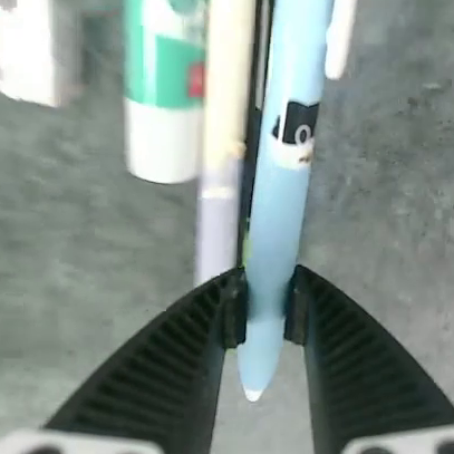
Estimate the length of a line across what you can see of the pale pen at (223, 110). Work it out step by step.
True size ≈ 1.2 cm
Endpoints: (204, 109), (246, 112)
Apparent size = √((246 - 204)² + (112 - 109)²) = 42 px
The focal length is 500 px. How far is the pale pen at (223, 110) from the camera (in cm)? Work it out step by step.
Distance from the camera = focal length · true size / apparent size = 500 · 1.2 / 42 = 14.3 cm
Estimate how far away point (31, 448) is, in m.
0.068
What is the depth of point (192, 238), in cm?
17.4
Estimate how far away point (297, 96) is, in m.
0.109
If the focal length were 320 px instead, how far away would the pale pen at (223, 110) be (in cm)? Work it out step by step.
Distance from the camera = focal length · true size / apparent size = 320 · 1.2 / 42 = 9.1 cm
